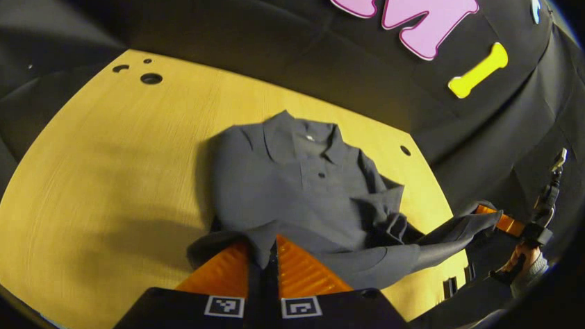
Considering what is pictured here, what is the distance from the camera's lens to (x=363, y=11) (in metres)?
0.354

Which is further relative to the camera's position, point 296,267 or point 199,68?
point 199,68

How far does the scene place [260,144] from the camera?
1.269ft

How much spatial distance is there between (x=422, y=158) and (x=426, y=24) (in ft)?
1.973

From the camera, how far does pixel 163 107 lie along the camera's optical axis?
38.4 centimetres

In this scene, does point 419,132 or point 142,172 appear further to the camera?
point 419,132

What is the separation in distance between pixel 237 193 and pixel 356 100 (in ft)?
1.702

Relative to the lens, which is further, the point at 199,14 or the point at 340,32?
the point at 340,32

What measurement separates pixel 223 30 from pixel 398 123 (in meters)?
0.699

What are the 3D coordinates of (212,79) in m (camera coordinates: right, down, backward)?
(-0.206, -0.251, -0.511)

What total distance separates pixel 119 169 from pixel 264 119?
1.107 ft

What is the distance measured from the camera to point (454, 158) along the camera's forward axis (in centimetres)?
82.9

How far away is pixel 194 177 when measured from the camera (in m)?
0.330

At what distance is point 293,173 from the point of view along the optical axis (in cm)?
38.4

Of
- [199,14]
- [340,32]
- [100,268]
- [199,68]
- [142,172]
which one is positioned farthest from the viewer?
[199,68]

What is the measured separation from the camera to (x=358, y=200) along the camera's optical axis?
0.418 meters

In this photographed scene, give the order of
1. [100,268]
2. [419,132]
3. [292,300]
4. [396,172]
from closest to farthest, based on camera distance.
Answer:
[292,300] < [100,268] < [396,172] < [419,132]

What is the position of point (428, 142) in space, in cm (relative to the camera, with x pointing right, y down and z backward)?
(64.7, -9.8, -90.9)

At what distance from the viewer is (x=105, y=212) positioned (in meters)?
0.220

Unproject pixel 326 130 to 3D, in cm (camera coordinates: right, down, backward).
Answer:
(8.0, -9.0, -51.1)

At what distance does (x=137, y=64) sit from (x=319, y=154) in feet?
1.732

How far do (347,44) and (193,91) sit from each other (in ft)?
1.285

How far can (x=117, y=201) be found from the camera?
238 millimetres
